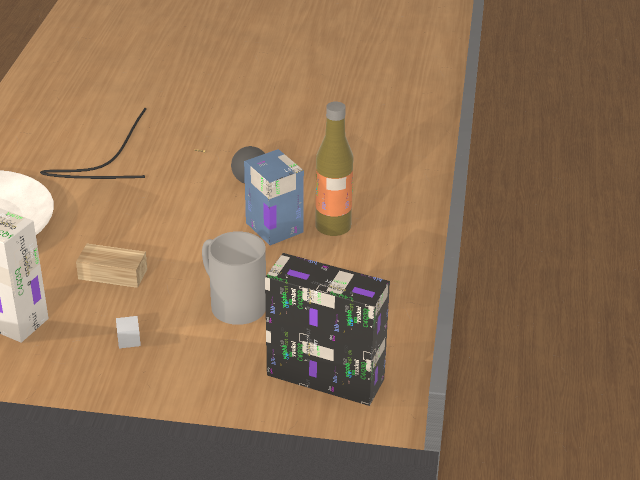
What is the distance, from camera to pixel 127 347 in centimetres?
187.8

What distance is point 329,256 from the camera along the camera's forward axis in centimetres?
206.0

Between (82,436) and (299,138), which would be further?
(299,138)

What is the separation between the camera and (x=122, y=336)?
6.114 feet

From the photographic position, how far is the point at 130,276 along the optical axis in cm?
197.9

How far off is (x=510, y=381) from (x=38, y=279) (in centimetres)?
154.4

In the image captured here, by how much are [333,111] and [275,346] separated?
40.6cm

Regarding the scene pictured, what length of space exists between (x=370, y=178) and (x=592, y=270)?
1398 millimetres

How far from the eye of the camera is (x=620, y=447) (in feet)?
9.62

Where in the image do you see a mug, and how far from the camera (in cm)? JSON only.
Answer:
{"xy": [236, 282], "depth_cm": 187.3}

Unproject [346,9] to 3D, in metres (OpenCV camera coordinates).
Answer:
(0.058, -0.502, 2.766)

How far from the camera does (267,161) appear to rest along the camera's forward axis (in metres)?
2.05

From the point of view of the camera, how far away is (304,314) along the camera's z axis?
5.687 ft

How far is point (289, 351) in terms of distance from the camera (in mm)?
1786

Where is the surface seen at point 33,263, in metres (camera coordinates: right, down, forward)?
(-0.417, 0.034, 1.849)

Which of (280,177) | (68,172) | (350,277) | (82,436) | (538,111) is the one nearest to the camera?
(82,436)

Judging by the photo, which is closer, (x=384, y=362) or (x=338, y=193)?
(x=384, y=362)

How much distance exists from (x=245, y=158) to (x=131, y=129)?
28.9cm
